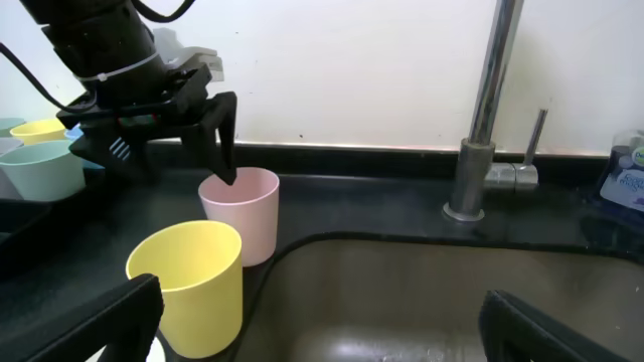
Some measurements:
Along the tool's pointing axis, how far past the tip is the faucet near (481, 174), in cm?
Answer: ~26.8 centimetres.
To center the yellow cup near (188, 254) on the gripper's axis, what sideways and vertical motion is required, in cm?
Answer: 11.0 centimetres to the left / 10.1 centimetres down.
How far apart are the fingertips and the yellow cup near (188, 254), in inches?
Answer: ~8.0 inches.
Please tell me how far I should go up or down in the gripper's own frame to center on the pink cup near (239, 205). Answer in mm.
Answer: 79 millimetres down.
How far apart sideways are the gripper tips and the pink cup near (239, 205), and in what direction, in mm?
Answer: 75 millimetres to the left.
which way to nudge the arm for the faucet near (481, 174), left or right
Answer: Right.
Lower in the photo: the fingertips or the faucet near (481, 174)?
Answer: The fingertips.
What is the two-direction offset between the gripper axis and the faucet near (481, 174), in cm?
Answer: 17.8 centimetres to the right / 9.1 centimetres down.
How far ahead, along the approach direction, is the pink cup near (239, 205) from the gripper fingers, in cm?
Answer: ~17.8 centimetres.
